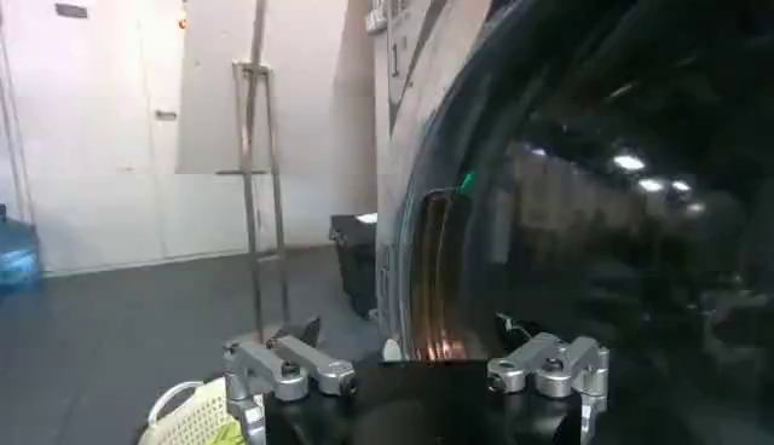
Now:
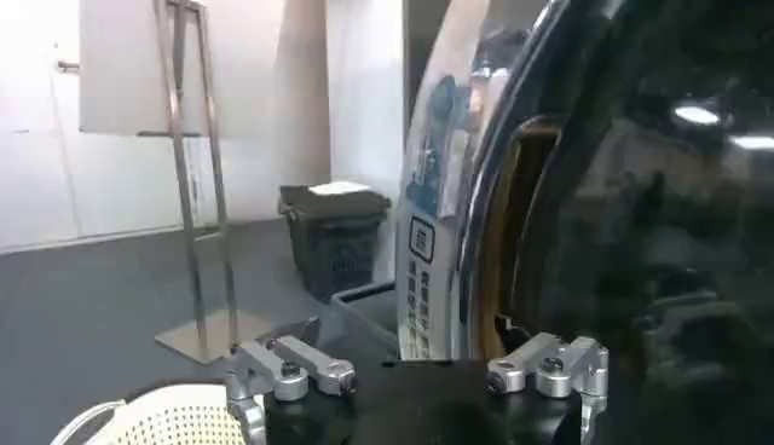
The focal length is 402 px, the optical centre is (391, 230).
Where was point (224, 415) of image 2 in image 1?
hidden
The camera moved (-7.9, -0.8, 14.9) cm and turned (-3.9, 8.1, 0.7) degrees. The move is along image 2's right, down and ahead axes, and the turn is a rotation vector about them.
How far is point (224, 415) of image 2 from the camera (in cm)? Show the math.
Same point in image 1: hidden, so can't triangulate
Depth by eye ≈ 69.0 cm
